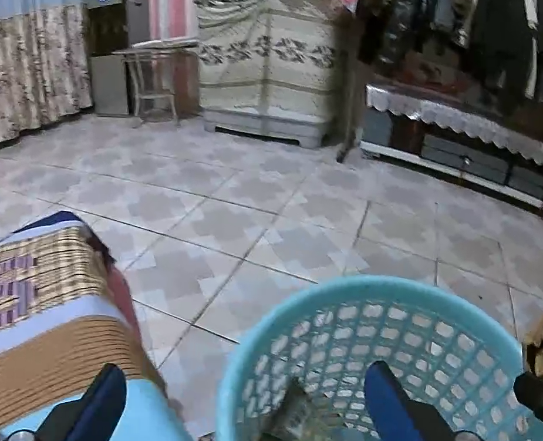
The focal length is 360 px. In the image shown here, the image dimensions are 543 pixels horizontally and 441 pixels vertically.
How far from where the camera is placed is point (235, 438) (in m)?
0.168

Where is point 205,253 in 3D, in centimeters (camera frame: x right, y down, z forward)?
(-21.0, 10.5, 113.9)

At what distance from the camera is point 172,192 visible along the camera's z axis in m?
1.486

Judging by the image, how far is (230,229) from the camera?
126.1 centimetres

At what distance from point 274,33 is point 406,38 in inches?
26.39

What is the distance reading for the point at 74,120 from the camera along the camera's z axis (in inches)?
99.67

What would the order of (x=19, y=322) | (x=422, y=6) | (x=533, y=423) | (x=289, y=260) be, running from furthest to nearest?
(x=422, y=6) → (x=289, y=260) → (x=19, y=322) → (x=533, y=423)

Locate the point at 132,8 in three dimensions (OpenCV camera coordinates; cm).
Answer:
(-95.4, -159.6, 219.6)

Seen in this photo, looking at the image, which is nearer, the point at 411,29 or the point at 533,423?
the point at 533,423

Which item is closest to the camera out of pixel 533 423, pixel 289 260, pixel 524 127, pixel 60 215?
pixel 533 423

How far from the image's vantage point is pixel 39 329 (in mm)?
242

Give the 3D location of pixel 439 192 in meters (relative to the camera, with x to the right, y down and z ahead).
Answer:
(0.845, -0.164, 1.697)

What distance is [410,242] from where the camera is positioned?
1274 mm

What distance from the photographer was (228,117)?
6.869 ft

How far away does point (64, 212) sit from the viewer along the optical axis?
0.422 metres

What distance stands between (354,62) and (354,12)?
0.426 meters

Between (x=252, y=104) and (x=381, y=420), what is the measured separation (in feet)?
6.635

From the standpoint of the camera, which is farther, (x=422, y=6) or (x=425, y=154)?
(x=425, y=154)

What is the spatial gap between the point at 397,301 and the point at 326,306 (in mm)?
66

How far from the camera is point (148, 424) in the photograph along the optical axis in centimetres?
19.0

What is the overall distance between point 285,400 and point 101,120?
2.720 meters

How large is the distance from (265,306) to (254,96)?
135.7 centimetres
